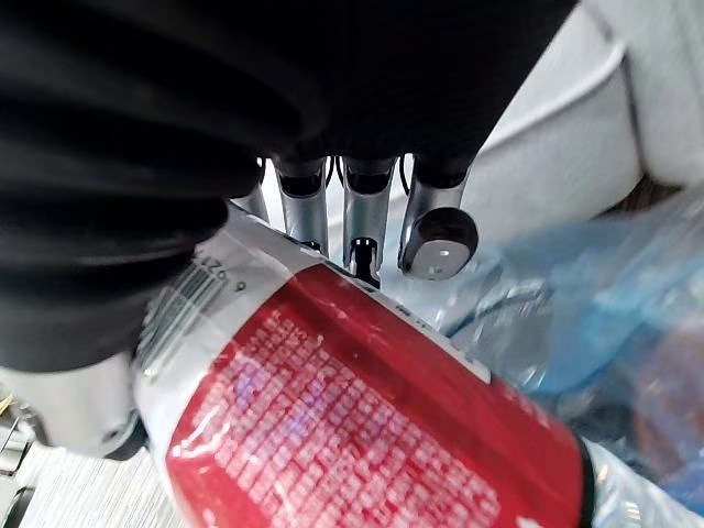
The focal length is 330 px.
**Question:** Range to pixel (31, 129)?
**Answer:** 1.6in or so.

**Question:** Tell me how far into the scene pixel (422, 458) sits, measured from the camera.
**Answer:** I'd say 2.2in.

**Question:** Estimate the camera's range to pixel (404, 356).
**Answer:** Close to 2.6in.

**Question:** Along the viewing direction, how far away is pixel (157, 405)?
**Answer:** It's roughly 2.8in from the lens.

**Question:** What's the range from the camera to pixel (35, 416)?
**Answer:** Close to 2.8in.

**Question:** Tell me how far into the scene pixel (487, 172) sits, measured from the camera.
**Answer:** 10.0in.

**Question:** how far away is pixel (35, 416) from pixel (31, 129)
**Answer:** That's roughly 2.5in.

